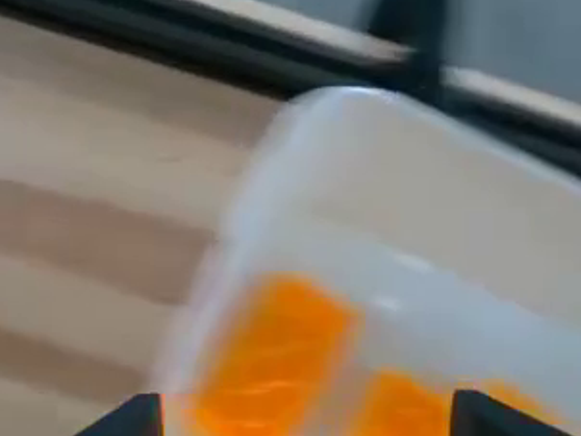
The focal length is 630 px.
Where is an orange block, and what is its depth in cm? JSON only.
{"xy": [287, 337], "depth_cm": 22.8}
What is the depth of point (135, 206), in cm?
25.1
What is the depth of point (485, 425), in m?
0.091
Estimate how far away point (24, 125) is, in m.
0.252
